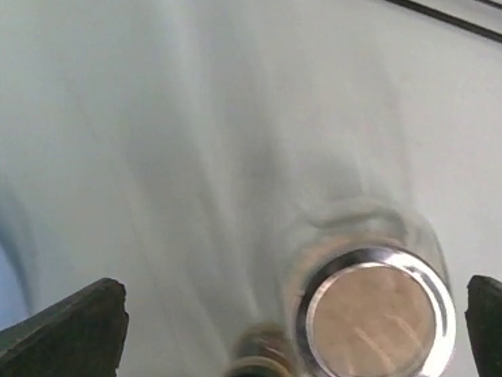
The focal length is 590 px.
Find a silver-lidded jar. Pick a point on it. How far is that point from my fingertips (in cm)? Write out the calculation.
Where the fingertips would meet: at (295, 292), depth ≈ 14.9 cm
Silver-lidded jar: at (371, 316), depth ≈ 24.4 cm
Ahead = object depth - fingertip depth = 24.4 - 14.9 = 9.5 cm
Right of the fingertips ≈ 3.1 cm
Down from the fingertips ≈ 2.1 cm
Straight-line distance = √(ahead² + right² + down²) = √(9.5² + 3.1² + 2.1²) = 10.2 cm
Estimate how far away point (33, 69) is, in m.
0.341
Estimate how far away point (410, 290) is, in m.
0.243
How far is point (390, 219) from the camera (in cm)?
34.2
